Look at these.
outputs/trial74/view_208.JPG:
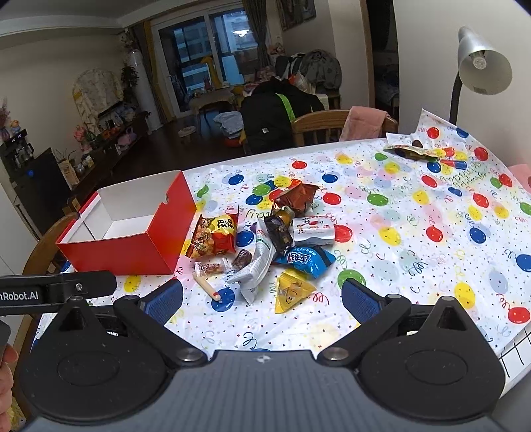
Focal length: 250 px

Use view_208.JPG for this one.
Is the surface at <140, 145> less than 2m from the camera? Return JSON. {"value": false}
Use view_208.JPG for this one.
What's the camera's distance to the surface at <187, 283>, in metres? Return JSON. {"value_m": 0.4}
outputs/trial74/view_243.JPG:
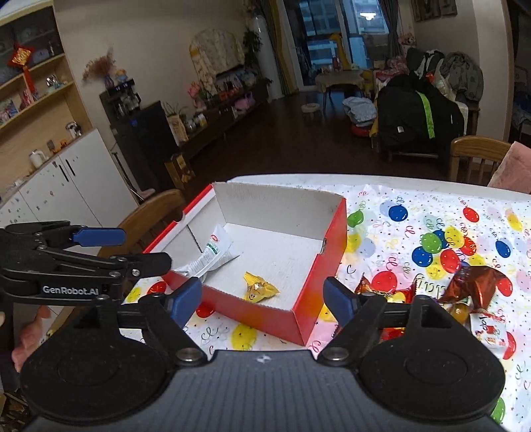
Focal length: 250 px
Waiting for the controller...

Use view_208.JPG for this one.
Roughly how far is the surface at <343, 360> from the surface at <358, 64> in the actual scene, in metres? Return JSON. {"value_m": 2.3}
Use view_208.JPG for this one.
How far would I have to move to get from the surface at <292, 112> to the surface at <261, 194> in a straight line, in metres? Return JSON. {"value_m": 1.5}
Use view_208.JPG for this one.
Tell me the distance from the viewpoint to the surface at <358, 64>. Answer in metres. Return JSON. {"value_m": 1.7}
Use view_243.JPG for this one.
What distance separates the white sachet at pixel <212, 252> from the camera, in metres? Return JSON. {"value_m": 0.4}
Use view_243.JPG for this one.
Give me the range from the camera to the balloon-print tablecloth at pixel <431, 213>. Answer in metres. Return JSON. {"value_m": 0.4}
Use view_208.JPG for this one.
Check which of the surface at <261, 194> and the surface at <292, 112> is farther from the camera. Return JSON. {"value": "surface at <292, 112>"}
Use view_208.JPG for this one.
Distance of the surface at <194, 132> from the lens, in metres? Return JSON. {"value_m": 3.1}
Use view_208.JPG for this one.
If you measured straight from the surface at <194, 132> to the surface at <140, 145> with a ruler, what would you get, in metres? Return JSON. {"value_m": 1.2}
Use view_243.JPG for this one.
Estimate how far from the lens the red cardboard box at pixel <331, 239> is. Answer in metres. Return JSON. {"value_m": 0.3}
